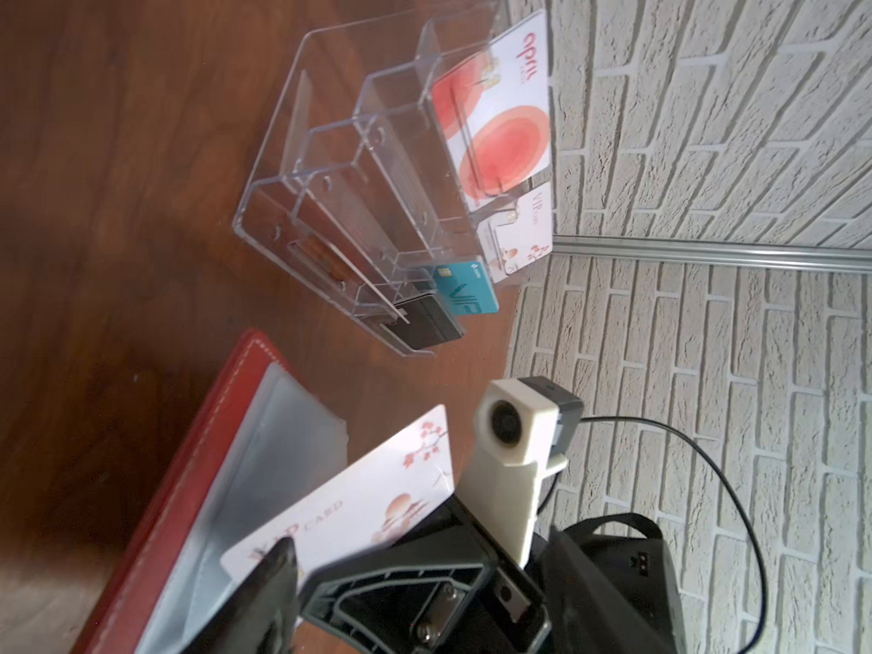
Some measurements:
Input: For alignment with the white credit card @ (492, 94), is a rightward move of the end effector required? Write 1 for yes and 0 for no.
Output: 1
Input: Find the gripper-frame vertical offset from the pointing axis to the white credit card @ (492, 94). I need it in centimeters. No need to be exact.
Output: 11cm up.
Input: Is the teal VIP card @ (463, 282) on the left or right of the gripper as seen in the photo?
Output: Right.
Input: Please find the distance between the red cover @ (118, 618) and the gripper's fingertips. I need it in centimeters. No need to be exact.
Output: 9cm.
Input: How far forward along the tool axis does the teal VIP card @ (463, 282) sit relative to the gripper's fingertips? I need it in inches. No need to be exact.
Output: 8in.
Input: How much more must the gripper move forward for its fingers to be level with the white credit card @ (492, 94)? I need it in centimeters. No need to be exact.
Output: 14cm.
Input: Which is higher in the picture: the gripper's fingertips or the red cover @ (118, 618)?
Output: The gripper's fingertips.
